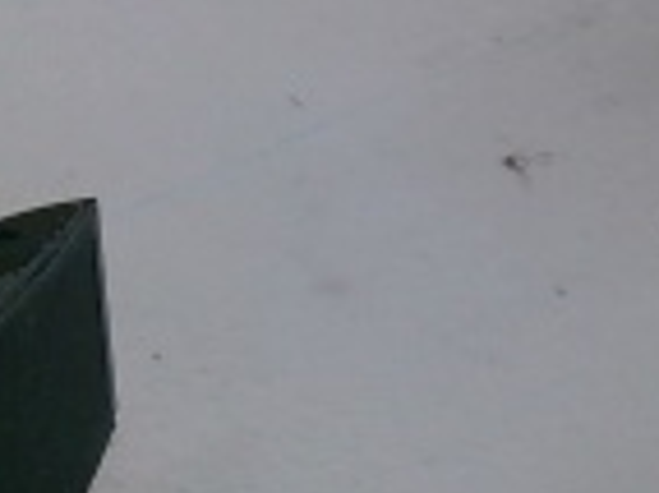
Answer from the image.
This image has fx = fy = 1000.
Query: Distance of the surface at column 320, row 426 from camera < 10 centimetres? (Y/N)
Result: N.
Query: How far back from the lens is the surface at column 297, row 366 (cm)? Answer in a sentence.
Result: Measured from the camera, the surface at column 297, row 366 is 19.3 centimetres away.
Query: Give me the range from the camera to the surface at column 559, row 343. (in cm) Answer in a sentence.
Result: The distance between the lens and the surface at column 559, row 343 is 19.8 centimetres.
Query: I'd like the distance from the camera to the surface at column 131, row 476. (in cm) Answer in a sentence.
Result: Along the camera's viewing axis, the surface at column 131, row 476 is 17.4 centimetres out.
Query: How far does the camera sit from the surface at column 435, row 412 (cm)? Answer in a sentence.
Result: From the viewpoint of this photo, the surface at column 435, row 412 is 18.4 centimetres away.
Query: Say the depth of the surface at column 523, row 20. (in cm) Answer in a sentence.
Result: The camera depth at the surface at column 523, row 20 is 29.6 centimetres.
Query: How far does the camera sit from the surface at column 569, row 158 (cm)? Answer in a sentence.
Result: Looking through the camera, the surface at column 569, row 158 is about 24.5 centimetres away.
